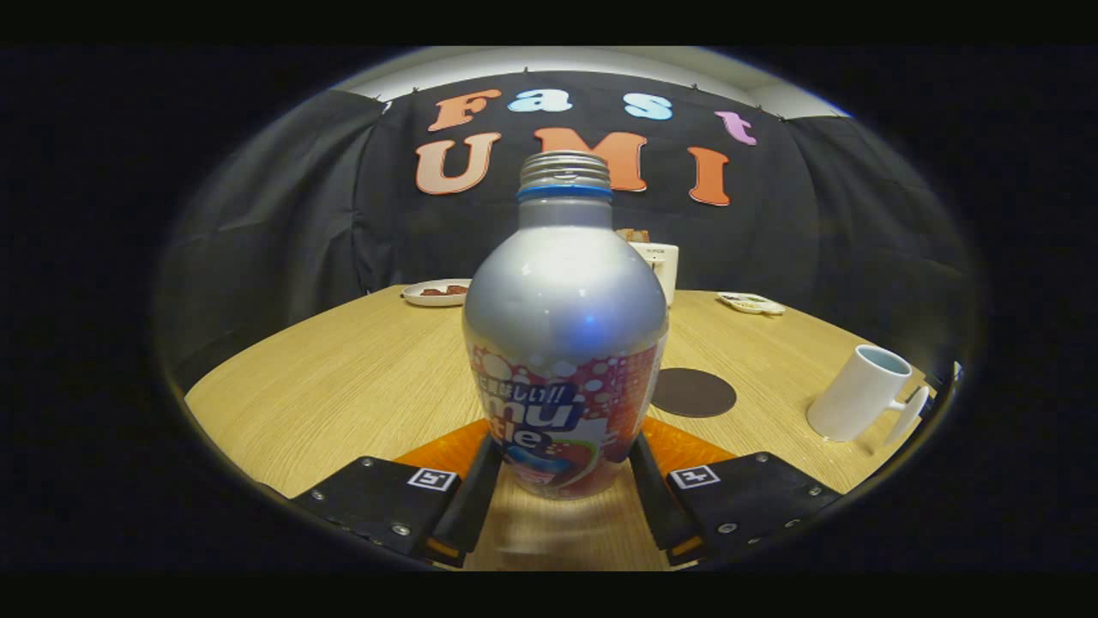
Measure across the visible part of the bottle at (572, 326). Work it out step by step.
Physical size ≈ 6.6 cm
Opposite edges: (466, 301), (662, 348)
Size in the image = √((662 − 466)² + (348 − 301)²) = 202 px
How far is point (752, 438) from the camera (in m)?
0.155
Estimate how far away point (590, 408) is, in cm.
8.5
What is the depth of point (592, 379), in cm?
8.0
